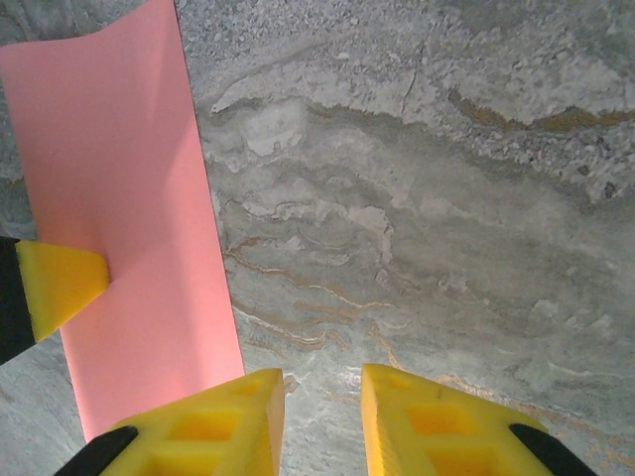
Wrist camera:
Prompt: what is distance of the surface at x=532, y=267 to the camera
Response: 9.5 centimeters

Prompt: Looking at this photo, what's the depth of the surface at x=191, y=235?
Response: 15.0 centimeters

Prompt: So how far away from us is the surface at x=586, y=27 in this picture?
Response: 8.3 centimeters

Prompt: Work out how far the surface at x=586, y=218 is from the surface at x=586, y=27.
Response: 4.2 centimeters

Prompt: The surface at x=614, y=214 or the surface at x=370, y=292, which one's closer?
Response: the surface at x=614, y=214

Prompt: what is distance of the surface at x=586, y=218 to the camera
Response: 8.8 centimeters

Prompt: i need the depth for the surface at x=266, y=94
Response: 12.4 centimeters

